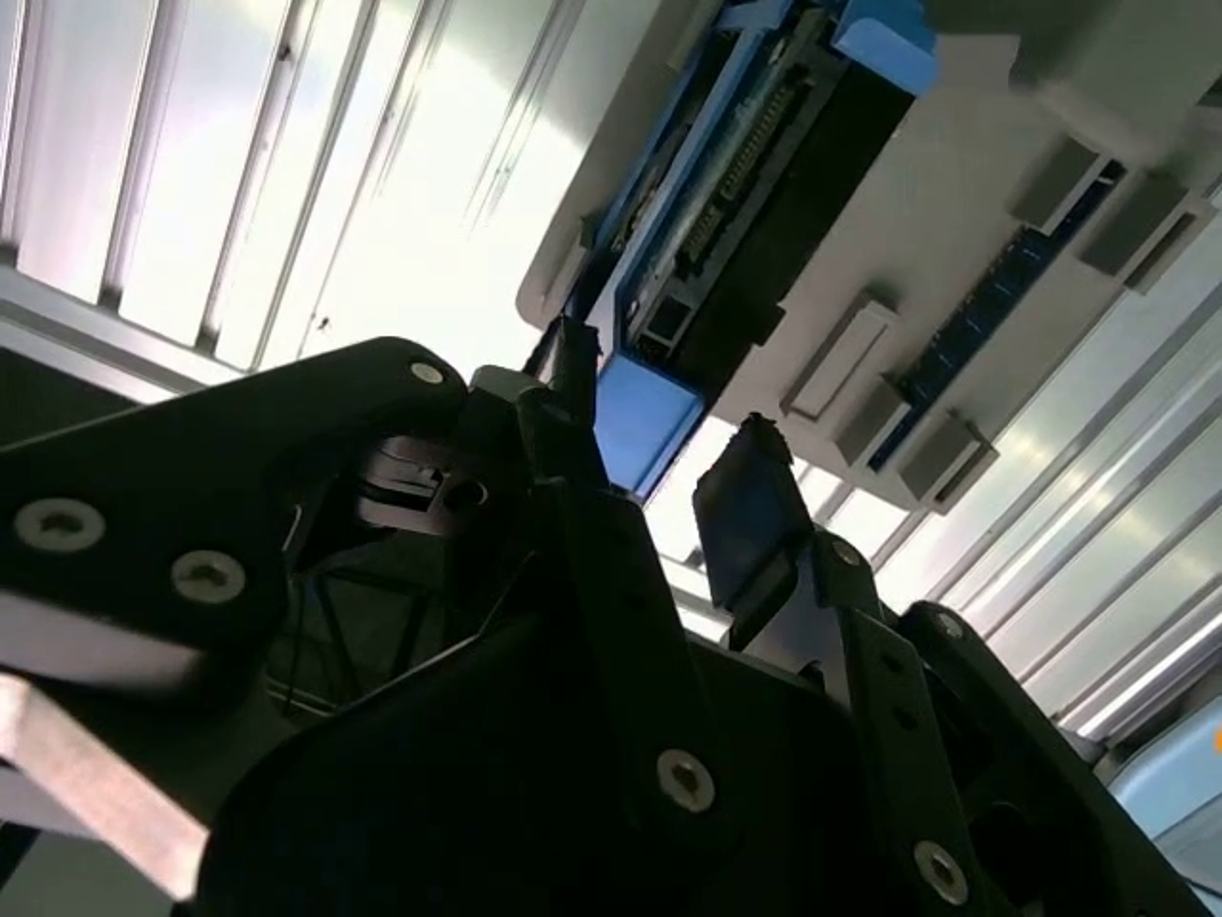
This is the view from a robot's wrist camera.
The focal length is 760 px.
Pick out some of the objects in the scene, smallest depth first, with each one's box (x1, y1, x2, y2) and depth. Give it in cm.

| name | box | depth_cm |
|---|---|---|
| light blue plastic object | [832, 0, 938, 96] | 11.4 |
| light blue plastic object | [596, 352, 703, 499] | 15.3 |
| light blue plastic object | [1109, 697, 1222, 839] | 39.8 |

